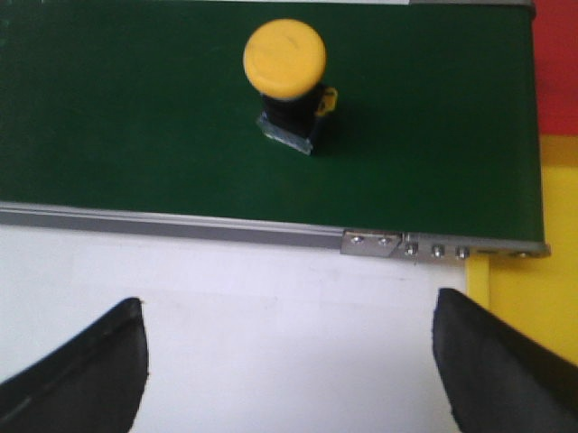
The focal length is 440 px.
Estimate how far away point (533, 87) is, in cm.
27.2
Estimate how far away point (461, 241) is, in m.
0.250
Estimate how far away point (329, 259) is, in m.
0.324
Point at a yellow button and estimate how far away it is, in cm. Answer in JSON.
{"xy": [284, 58], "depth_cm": 19.9}
